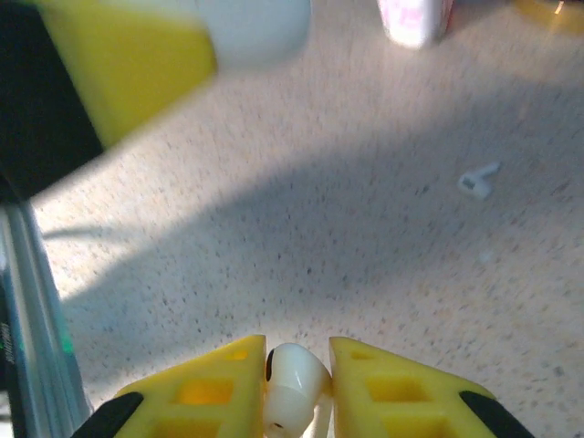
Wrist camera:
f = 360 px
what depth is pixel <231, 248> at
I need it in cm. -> 29.6cm.
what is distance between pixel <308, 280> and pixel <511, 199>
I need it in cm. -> 15.0cm.
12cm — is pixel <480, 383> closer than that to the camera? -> No.
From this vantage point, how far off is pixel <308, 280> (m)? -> 0.260m.
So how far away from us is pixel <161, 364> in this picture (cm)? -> 26.5cm.
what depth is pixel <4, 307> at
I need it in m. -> 0.334m.
